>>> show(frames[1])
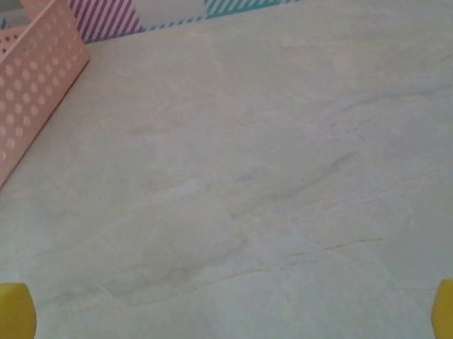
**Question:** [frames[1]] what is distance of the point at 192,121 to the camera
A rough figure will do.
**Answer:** That's 36 cm.

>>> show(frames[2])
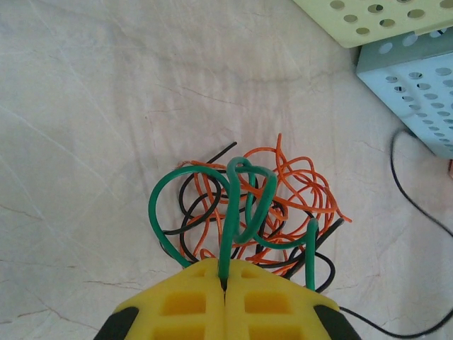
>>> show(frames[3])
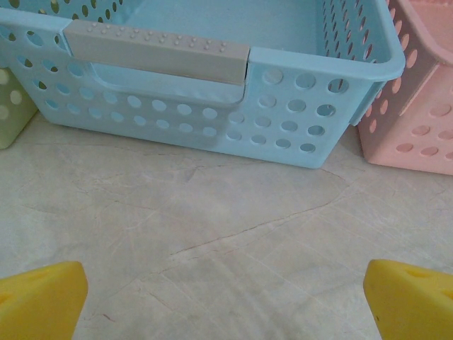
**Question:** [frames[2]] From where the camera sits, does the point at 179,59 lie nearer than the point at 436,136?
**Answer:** Yep.

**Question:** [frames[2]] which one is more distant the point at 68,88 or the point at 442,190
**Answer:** The point at 442,190 is further.

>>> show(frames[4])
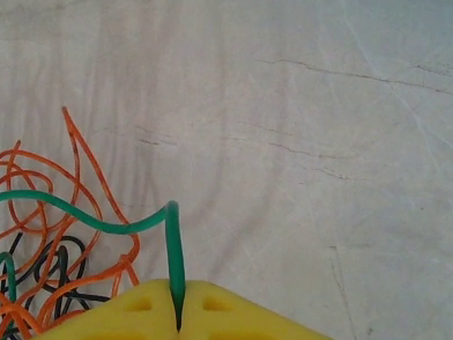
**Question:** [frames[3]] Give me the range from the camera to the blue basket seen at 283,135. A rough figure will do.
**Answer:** Approximately 16 cm.

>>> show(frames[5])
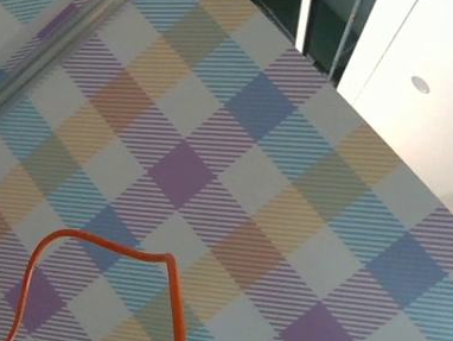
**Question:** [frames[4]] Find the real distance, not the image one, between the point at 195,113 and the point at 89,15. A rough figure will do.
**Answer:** Approximately 7 cm.

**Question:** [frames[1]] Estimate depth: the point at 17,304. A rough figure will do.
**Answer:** That's 9 cm.

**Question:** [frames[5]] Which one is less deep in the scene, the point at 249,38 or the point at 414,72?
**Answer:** The point at 249,38 is nearer the lens.

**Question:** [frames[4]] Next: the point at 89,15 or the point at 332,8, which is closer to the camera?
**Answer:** The point at 332,8 is the nearer one.

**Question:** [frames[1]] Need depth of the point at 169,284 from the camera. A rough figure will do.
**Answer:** Roughly 26 cm from the viewpoint.

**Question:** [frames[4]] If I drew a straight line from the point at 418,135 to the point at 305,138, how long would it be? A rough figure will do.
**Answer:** Roughly 4 cm in a straight line.

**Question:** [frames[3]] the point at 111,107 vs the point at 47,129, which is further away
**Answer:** It's the point at 47,129.

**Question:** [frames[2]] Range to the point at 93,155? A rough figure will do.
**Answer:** About 12 cm.

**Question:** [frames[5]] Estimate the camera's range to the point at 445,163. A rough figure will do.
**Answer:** Depth: 279 cm.

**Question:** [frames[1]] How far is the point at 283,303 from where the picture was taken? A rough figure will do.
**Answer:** Approximately 24 cm.

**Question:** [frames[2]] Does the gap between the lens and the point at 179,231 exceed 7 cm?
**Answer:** Yep.

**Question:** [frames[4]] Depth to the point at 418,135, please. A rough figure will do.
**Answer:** It's 16 cm away.

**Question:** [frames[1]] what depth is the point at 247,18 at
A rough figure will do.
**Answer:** 46 cm or so.

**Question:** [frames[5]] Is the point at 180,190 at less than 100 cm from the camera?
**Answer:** Yep.

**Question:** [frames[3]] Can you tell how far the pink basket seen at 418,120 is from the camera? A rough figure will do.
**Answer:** I'd say 14 cm.

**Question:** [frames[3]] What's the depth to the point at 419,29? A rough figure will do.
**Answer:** It's 13 cm away.

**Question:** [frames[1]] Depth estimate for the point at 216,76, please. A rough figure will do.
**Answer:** It's about 40 cm away.

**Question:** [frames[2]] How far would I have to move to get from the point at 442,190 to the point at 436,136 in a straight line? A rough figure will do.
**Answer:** They're about 11 cm apart.

